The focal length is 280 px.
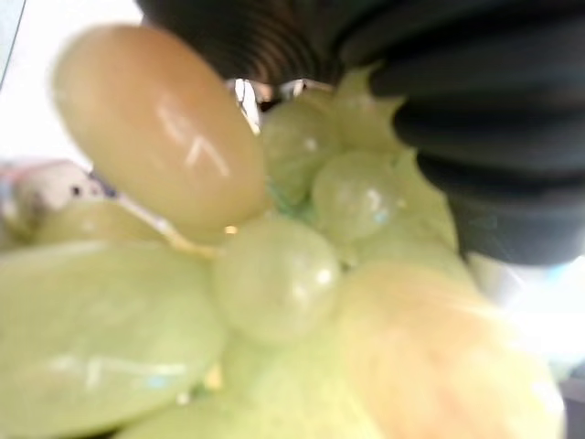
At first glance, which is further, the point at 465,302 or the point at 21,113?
the point at 21,113

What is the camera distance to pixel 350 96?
0.069 m

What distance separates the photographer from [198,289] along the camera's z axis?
0.204 feet

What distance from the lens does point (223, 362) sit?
64mm

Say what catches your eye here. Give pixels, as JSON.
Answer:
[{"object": "grapes", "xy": [273, 275]}]

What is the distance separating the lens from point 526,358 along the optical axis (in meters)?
0.061

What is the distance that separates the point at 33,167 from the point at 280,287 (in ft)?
0.477

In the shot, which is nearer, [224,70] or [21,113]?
[224,70]

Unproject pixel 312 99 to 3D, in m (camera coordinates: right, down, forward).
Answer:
(0.004, -0.037, 0.078)

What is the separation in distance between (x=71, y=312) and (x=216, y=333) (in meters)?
0.027

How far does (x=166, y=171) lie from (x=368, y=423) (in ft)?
0.229

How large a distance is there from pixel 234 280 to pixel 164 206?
2.2cm

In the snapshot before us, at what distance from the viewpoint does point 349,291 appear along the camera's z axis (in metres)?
0.072

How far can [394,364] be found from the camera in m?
0.063

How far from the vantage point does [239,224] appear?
6.7cm

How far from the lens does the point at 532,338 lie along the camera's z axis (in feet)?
0.219

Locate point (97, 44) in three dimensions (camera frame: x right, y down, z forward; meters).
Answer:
(-0.037, -0.035, 0.052)
